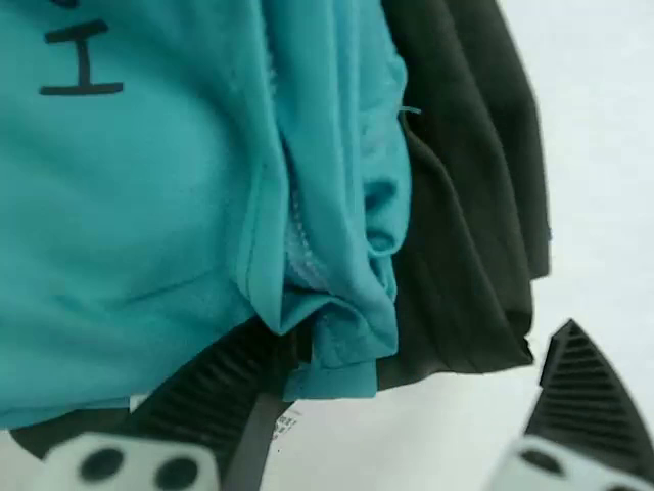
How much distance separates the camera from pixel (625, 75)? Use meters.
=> 0.163 meters
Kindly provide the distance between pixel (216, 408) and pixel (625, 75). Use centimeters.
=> 17.2 centimeters
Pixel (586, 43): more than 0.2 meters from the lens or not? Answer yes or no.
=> no
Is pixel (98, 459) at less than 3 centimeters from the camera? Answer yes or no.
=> no
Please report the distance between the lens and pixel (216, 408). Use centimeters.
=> 8.9 centimeters
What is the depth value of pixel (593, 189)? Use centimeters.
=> 17.3 centimeters
